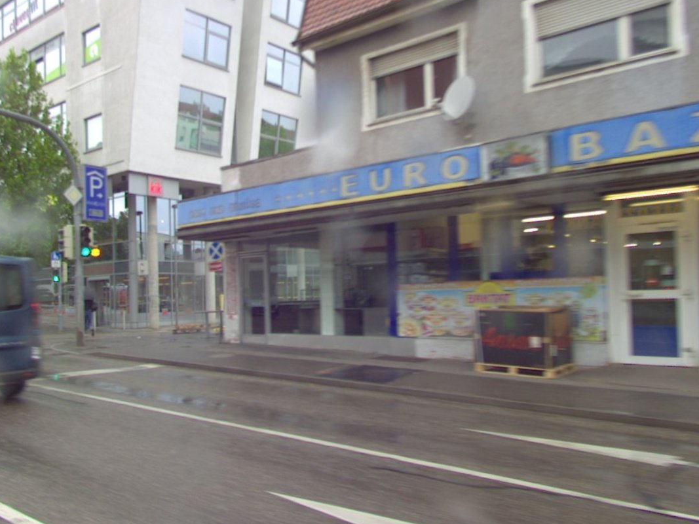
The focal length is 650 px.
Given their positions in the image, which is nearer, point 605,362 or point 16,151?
point 605,362

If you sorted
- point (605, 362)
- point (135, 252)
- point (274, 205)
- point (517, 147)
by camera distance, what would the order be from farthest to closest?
point (135, 252)
point (274, 205)
point (605, 362)
point (517, 147)

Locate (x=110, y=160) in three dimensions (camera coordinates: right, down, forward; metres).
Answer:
(-11.30, -4.71, 29.80)

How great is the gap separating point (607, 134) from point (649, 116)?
0.51 metres

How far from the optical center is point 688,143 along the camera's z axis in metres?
8.80

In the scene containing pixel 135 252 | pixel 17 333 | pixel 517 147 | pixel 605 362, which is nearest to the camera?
pixel 17 333

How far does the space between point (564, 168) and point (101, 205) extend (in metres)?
12.4

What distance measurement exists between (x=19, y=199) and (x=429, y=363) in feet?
68.0

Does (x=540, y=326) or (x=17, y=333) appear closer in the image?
(x=17, y=333)

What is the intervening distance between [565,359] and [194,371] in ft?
20.7

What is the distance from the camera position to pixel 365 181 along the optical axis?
11642mm

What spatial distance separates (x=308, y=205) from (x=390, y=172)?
187 centimetres

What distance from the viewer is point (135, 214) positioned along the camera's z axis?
31.5 meters

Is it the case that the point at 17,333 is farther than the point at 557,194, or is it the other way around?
the point at 557,194

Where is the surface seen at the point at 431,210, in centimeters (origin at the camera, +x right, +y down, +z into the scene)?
(137, -85, 1161)

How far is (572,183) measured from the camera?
9.55m

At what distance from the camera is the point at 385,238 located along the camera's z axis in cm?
1320

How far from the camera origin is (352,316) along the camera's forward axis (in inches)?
592

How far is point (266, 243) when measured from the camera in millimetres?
16699

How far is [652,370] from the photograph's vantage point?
10171mm

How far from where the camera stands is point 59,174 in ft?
90.9

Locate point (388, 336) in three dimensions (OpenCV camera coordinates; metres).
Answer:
(0.74, 1.44, 13.09)

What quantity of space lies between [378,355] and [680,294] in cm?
510
